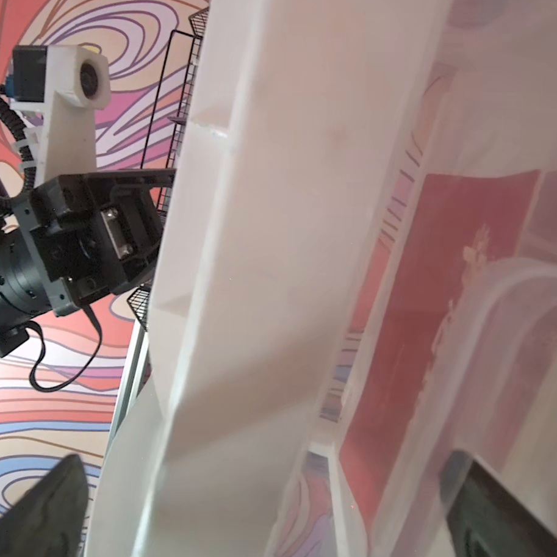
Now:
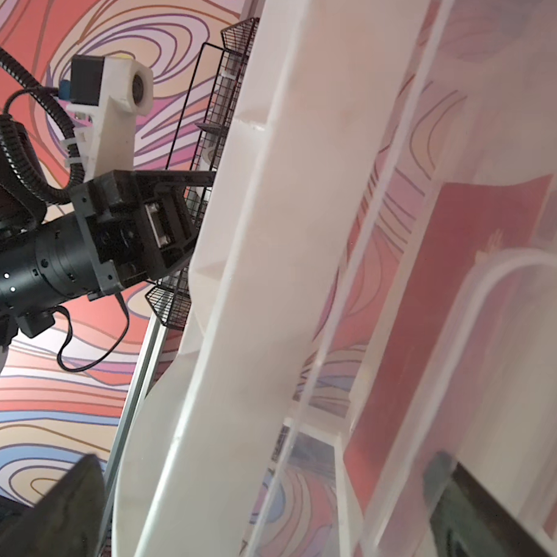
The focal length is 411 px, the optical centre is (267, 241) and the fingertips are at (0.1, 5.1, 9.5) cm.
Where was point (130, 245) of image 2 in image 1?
[91, 256]
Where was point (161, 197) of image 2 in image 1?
[120, 202]
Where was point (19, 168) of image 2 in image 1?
out of view
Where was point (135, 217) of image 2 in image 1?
[91, 225]
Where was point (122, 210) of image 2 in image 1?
[74, 220]
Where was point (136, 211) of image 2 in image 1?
[92, 219]
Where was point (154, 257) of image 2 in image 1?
[114, 270]
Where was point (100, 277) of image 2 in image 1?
[52, 297]
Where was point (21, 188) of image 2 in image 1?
out of view
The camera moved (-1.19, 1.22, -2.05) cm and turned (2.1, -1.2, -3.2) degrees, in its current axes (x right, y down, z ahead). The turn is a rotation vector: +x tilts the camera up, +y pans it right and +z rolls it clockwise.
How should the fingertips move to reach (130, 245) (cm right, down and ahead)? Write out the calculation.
Match in image 1: (91, 256)
Lens distortion: small
With the camera's turn undone = (91, 256) rotated by (-2.1, 1.2, 3.2) degrees = (100, 261)
Shift in x = 100 - 130 = -30 px
Pixels from centre = 100 - 267 = -167 px
Depth = (focal length * move right - pixels from centre * move ahead) / shift = (411 * (-1.19) - (-167) * (-2.05)) / (-30) = (-489.09 - 342.35) / (-30) = -831.44 / (-30) = 27.7 cm
Right of the camera = (x - centre x) * depth / focal length = (130 - 267) * 27.7 / 411 = -9.2 cm
Down from the camera = (y - centre y) * depth / focal length = (245 - 241) * 27.7 / 411 = 0.3 cm
From the fingertips = (right, down, depth) - fingertips = (-9.2, 0.3, 27.7) - (0.1, 5.1, 9.5) = (-9.3, -4.8, 18.2) cm
Between the fingers? no
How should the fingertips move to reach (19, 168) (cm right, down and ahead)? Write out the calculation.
Match in image 1: out of view, so can't triangulate
Depth by eye: about 27.5 cm
Right of the camera: about -16.6 cm
Down from the camera: about -4.6 cm
From the fingertips = (right, down, depth) - fingertips = (-16.6, -4.6, 27.5) - (0.1, 5.1, 9.5) = (-16.7, -9.7, 18.0) cm
Between the fingers? no
